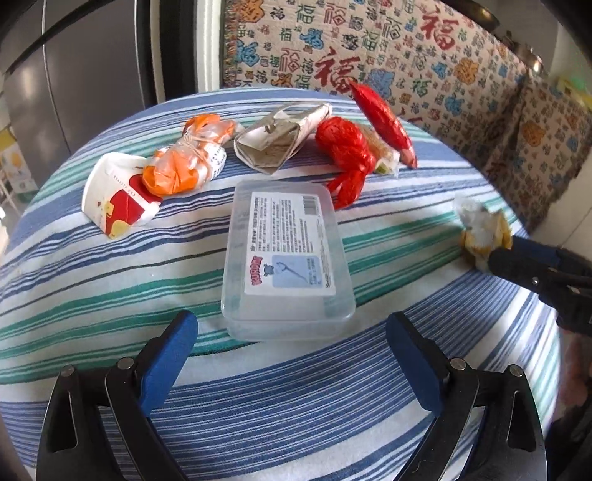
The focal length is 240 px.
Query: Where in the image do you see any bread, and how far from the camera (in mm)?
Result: Not in the image.
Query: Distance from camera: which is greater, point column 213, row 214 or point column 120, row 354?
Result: Point column 213, row 214.
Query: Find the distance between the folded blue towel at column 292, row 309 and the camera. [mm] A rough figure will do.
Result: Folded blue towel not found.
